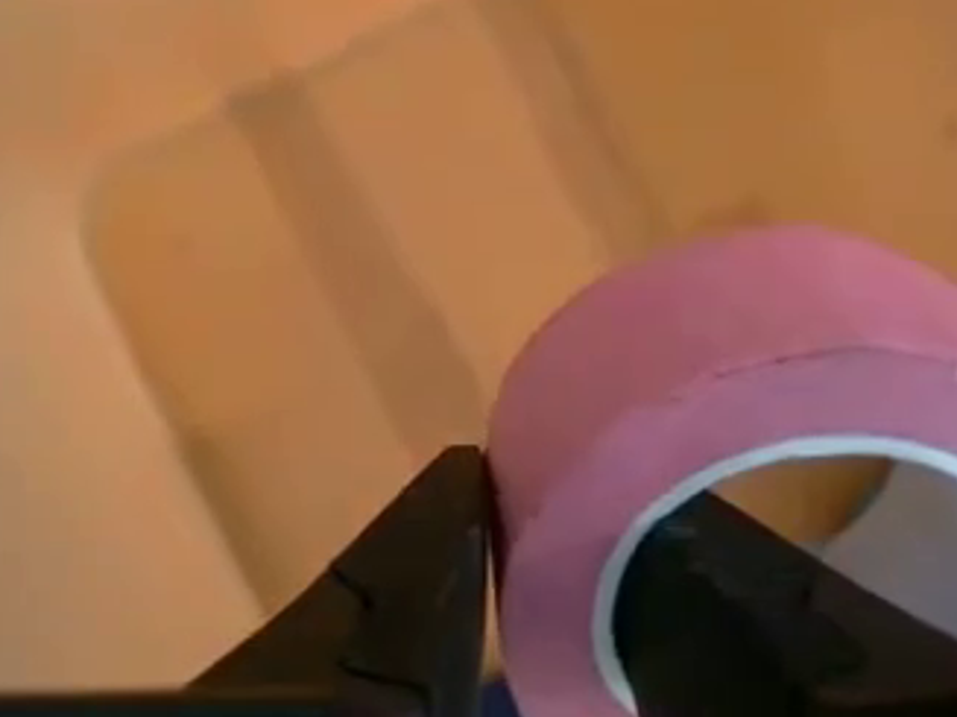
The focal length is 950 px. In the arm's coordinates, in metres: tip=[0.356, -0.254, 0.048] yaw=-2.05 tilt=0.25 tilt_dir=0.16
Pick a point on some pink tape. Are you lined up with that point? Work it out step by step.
Pink tape: at (797, 425)
Where the gripper would land: (551, 482)
Offset right in the image ≈ 0.023 m
Offset up in the image ≈ 0.013 m
Image right, in the arm's axes = (cos(yaw), sin(yaw)) = (cos(-2.05), sin(-2.05)) = (-0.461, -0.887)
Image up, in the arm's axes = (-sin(yaw), cos(yaw)) = (0.887, -0.461)
Move = offset right × image right + offset up × image up = 0.023 × (-0.461, -0.887) + 0.013 × (0.887, -0.461) = (0.001, -0.026) m
New position = tip + move = (0.356, -0.254) + (0.001, -0.026) = (0.357, -0.280) m
Distance to move = √(0.001² + (-0.026)²) = 0.026 m
Lined up (within 0.02 m)? 0.026 ≥ 0.02, so no
